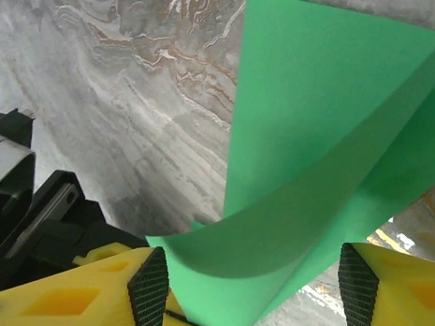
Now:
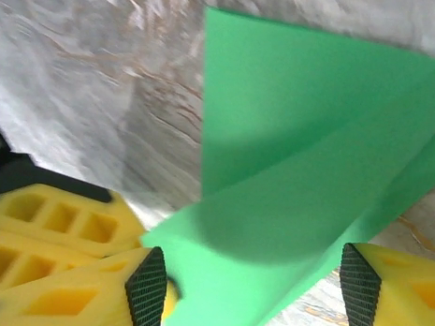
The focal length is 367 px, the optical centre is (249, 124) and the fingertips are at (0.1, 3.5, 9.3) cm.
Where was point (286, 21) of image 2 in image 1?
out of view
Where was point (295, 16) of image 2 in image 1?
out of view
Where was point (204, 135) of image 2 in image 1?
[234, 117]
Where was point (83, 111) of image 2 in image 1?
[118, 95]
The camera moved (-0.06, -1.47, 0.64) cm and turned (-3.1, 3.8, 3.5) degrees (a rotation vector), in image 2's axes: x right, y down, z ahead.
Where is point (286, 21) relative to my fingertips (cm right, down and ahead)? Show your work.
Same point in image 1: out of view, so can't triangulate
Depth ≈ 9.6 cm
Right of the camera = (x - centre x) × depth / focal length = (286 - 249) × 9.6 / 367 = 1.0 cm
Down from the camera = (y - centre y) × depth / focal length = (21 - 124) × 9.6 / 367 = -2.7 cm
From the fingertips = (right, down, depth) - fingertips = (1.0, -2.7, 9.6) - (0.1, 3.5, 9.3) = (0.9, -6.2, 0.3) cm
Between the fingers? no
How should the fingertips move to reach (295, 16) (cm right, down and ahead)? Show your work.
Same point in image 1: out of view, so can't triangulate
Depth ≈ 9.4 cm
Right of the camera = (x - centre x) × depth / focal length = (295 - 249) × 9.4 / 367 = 1.2 cm
Down from the camera = (y - centre y) × depth / focal length = (16 - 124) × 9.4 / 367 = -2.8 cm
From the fingertips = (right, down, depth) - fingertips = (1.2, -2.8, 9.4) - (0.1, 3.5, 9.3) = (1.1, -6.3, 0.1) cm
Between the fingers? no
